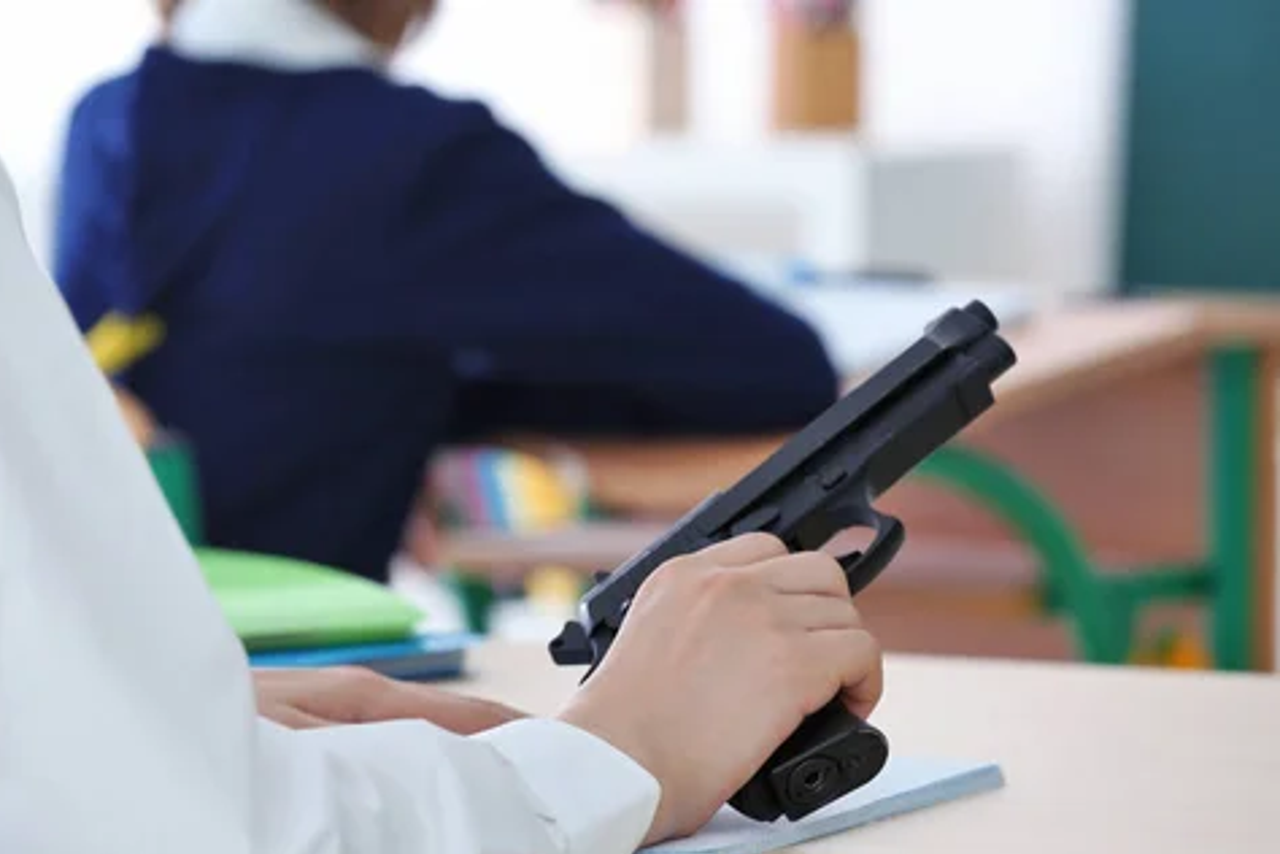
Q1. Next, the distance between the black pistol seen at x=819, y=514 and the shirt cuff seen at x=581, y=798.
[a] 20 centimetres
[b] 29 centimetres
A1. [a]

Q2. How long is the black pistol at its longest point?
[a] 10 centimetres
[b] 21 centimetres
[c] 43 centimetres
[d] 90 centimetres
A2. [b]

Q3. Could you estimate how far the blue notebook cover seen at x=830, y=820 is from the camera?
[a] 102 centimetres
[b] 304 centimetres
[c] 59 centimetres
[d] 176 centimetres
A3. [d]

Q4. How far does the camera sit from the shirt cuff seen at x=581, y=798?
[a] 265 centimetres
[b] 168 centimetres
A4. [b]

